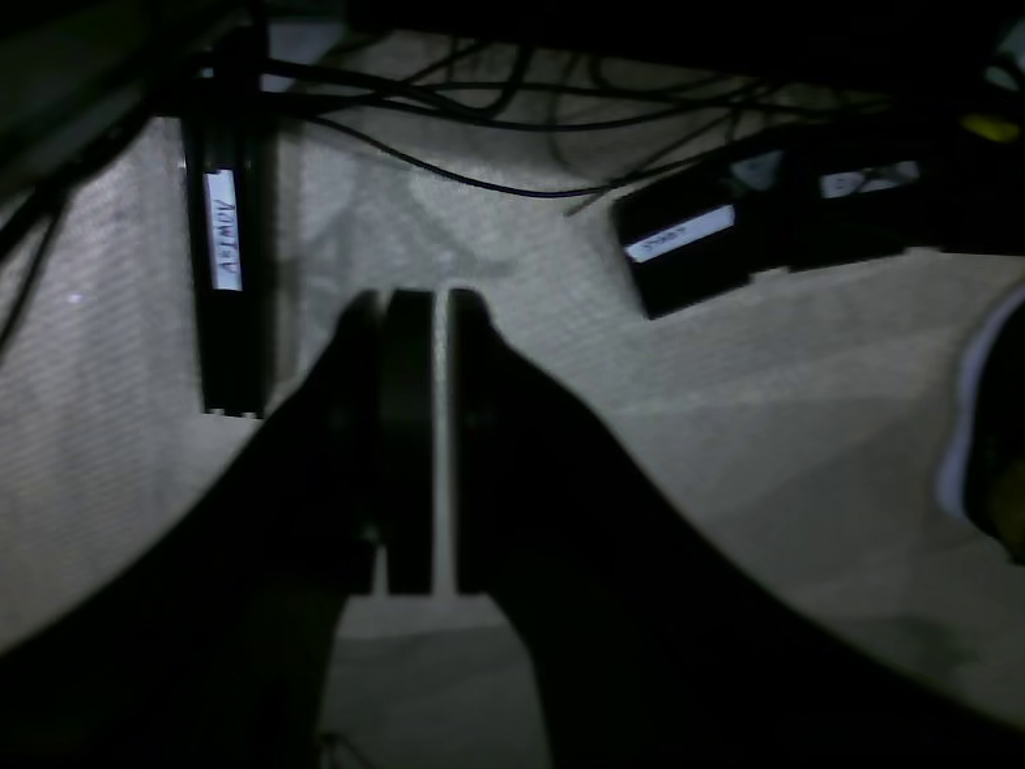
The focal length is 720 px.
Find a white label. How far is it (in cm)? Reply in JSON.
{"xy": [227, 231], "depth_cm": 52.5}
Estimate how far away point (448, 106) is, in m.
0.52
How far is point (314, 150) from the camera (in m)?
0.53
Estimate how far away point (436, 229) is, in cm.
56.4
